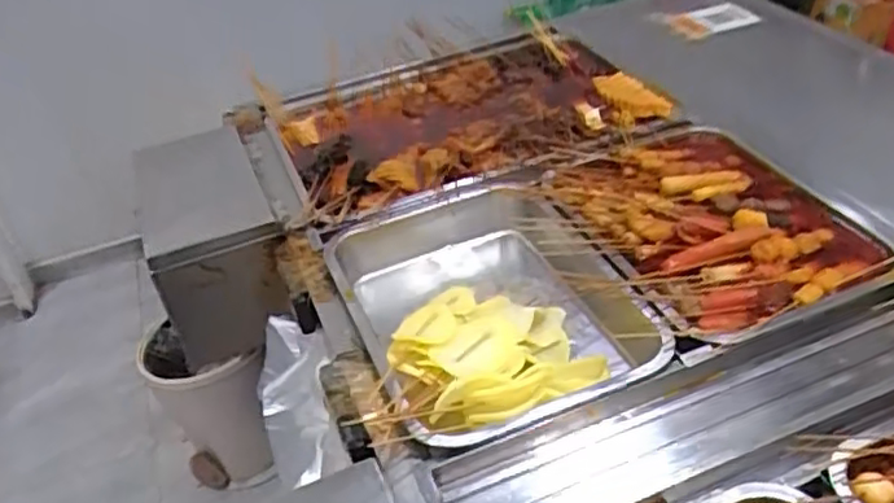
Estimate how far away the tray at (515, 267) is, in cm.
92.4
